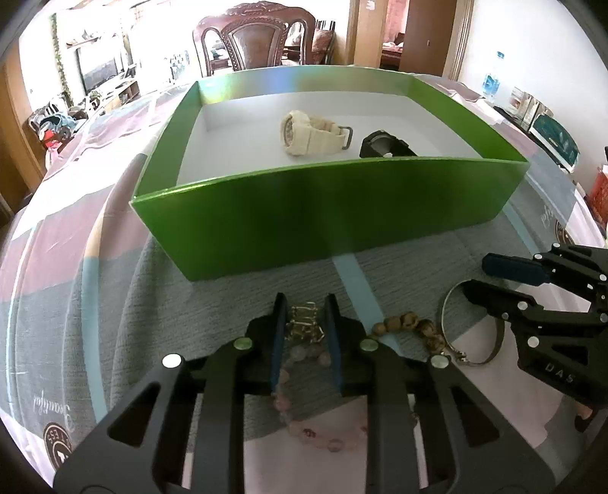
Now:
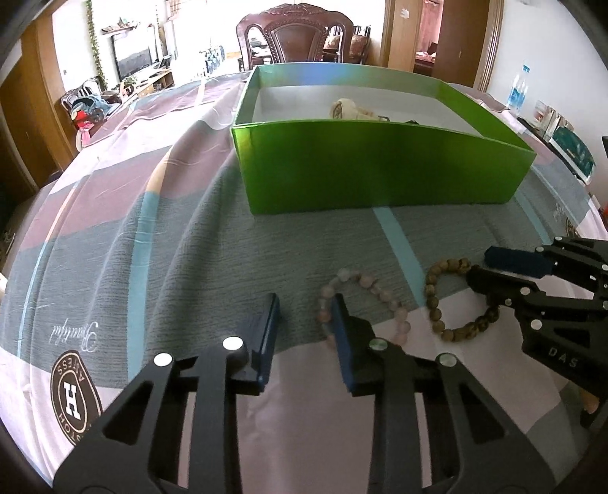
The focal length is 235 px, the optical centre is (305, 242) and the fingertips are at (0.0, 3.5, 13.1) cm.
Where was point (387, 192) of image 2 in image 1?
[350, 237]
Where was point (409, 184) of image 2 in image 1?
[376, 227]
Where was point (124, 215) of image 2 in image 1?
[72, 278]
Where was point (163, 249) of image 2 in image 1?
[108, 324]
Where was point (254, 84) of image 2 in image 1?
[191, 104]
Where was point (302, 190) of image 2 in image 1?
[242, 250]
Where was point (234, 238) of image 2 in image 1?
[173, 313]
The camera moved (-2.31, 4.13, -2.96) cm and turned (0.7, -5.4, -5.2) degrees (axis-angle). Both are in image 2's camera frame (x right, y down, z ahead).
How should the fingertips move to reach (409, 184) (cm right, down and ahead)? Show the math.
In image 1: (376, 227)
Lens distortion: too large to triangulate
Depth by eye ≈ 16.0 cm
Right of the camera ≈ 7.8 cm
Down from the camera ≈ -4.3 cm
From the fingertips = (right, down, depth) - fingertips = (7.8, -4.3, 16.0) - (0.0, 3.5, 13.1) = (7.8, -7.8, 2.9) cm
Between the fingers? no
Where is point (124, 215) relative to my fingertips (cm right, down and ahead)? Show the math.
In image 1: (72, 278)
Lens distortion: too large to triangulate
Depth by eye ≈ 17.7 cm
Right of the camera ≈ -17.6 cm
Down from the camera ≈ -2.6 cm
From the fingertips = (right, down, depth) - fingertips = (-17.6, -2.6, 17.7) - (0.0, 3.5, 13.1) = (-17.6, -6.1, 4.6) cm
Between the fingers? no
